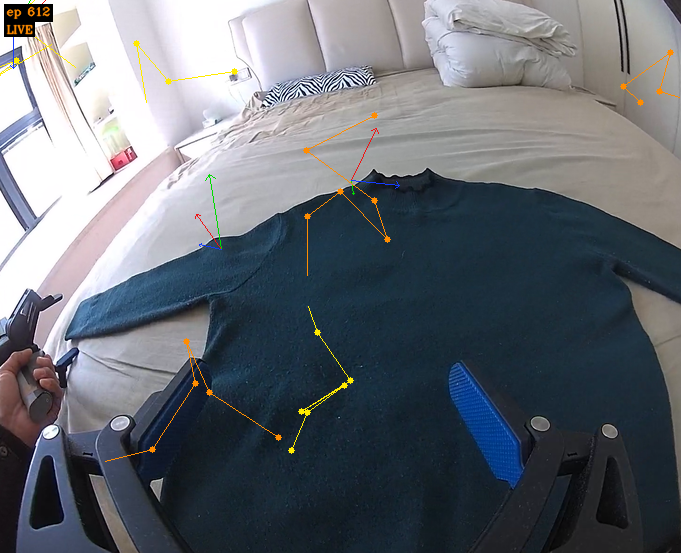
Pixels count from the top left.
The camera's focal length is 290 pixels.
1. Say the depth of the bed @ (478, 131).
Around 57.7 cm
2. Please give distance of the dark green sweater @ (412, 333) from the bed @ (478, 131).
Around 57.0 cm
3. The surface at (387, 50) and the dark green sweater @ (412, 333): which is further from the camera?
The surface at (387, 50)
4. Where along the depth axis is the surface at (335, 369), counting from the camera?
Around 25.2 cm
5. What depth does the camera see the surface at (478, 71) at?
Around 87.3 cm
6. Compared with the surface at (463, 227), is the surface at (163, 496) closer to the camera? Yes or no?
Yes
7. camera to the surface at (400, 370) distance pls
Around 23.8 cm
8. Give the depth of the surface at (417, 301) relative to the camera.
Around 28.6 cm
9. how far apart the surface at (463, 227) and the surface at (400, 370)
Around 21.0 cm
